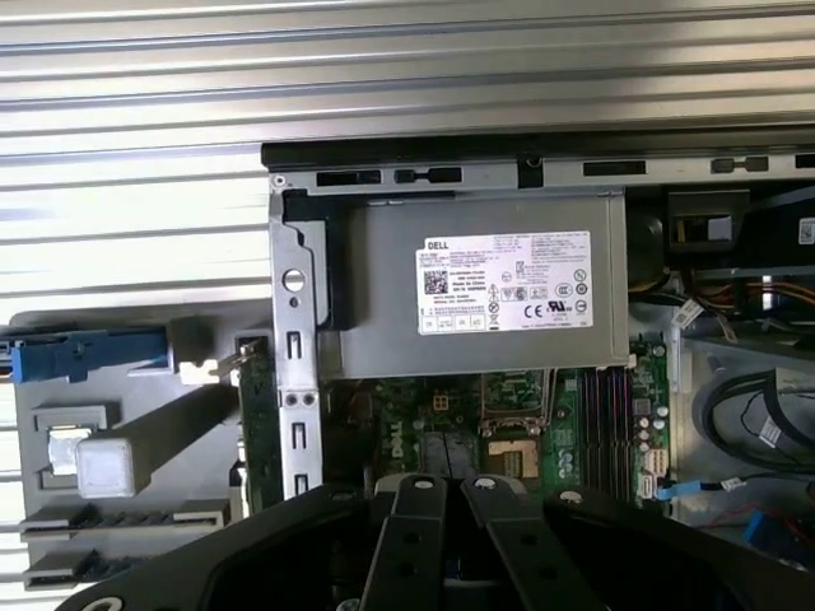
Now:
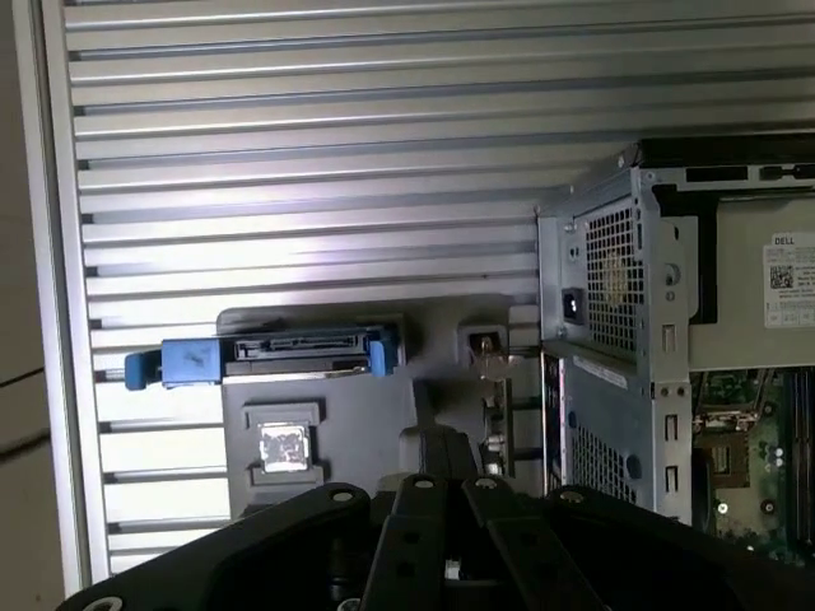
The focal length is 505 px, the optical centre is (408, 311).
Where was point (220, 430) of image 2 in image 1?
[15, 433]
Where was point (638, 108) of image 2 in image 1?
[429, 110]
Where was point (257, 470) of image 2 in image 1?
[46, 473]
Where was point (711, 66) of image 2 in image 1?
[502, 68]
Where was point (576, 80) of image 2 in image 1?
[365, 83]
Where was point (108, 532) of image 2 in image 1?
out of view
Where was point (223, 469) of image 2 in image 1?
[18, 472]
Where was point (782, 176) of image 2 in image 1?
[416, 179]
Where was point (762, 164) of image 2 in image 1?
[395, 168]
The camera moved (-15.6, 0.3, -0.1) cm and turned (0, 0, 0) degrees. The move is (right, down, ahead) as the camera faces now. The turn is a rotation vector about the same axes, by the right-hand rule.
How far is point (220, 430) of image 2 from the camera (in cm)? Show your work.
Match in image 1: (15, 433)
Lens distortion: small
Corrected for the turn = (15, 433) rotated by (0, 0, 0) degrees = (15, 433)
Parallax in x = 15 − 220 = -205 px
Pixels from centre = 15 − 408 = -393 px
Depth = (focal length × move right − pixels from centre × move ahead) ÷ parallax = (505 × (-15.6) − (-393) × (-0.1)) ÷ (-205) = (-7878 − 39.3) ÷ (-205) = -7917.3 ÷ (-205) = 38.6 cm
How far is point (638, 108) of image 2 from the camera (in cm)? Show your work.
Match in image 1: (429, 110)
Lens distortion: small
Corrected for the turn = (429, 110) rotated by (0, 0, 0) degrees = (429, 110)
Parallax in x = 429 − 638 = -209 px
Pixels from centre = 429 − 408 = 21 px
Depth = (focal length × move right − pixels from centre × move ahead) ÷ parallax = (505 × (-15.6) − 21 × (-0.1)) ÷ (-209) = (-7878 − (-2.1)) ÷ (-209) = -7875.9 ÷ (-209) = 37.7 cm
